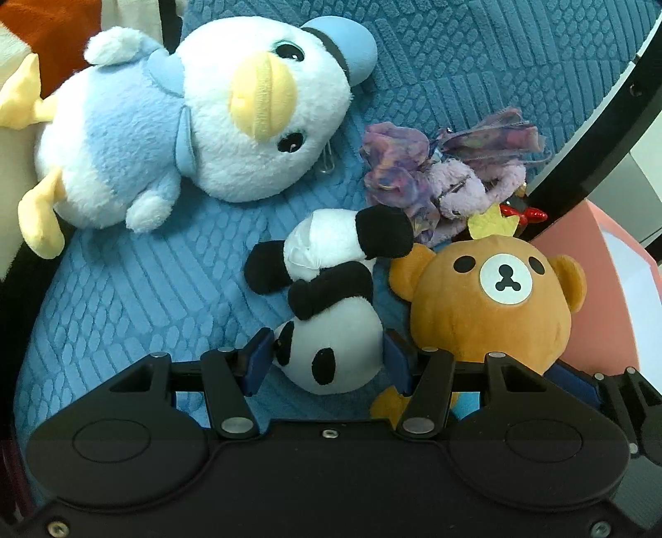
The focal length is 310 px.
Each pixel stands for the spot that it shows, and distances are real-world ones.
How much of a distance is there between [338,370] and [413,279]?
9.4 centimetres

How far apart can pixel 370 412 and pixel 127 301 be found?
16.9 centimetres

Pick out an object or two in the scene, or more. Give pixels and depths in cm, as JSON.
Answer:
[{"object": "bear", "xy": [492, 306], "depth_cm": 15.5}, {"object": "duck", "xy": [186, 124], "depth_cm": 14.5}, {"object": "blue cushion", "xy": [145, 298], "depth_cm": 17.1}, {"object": "red trinket", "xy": [526, 212], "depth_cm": 21.9}, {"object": "panda", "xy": [331, 331], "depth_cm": 14.3}, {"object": "purple toy", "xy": [451, 182], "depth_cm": 20.1}]

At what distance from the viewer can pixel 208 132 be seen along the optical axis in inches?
5.93

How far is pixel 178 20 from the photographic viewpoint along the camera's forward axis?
21.3 cm

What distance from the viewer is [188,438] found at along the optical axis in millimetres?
53

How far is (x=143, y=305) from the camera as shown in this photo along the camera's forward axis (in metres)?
0.17

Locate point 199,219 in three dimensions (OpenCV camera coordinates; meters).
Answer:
(-0.096, -0.033, 0.208)

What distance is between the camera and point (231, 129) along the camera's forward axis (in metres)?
0.15

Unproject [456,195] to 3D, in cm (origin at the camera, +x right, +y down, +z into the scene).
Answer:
(8.4, -4.7, 20.0)

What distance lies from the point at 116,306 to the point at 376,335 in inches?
6.23

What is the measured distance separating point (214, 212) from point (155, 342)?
10.1 centimetres

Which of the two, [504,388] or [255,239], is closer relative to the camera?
[504,388]

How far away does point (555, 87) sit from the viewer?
0.18 m

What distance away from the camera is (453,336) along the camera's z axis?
0.17m

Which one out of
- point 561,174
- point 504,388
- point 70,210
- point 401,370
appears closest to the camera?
point 504,388

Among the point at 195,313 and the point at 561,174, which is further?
the point at 561,174

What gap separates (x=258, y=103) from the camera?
14.1 cm
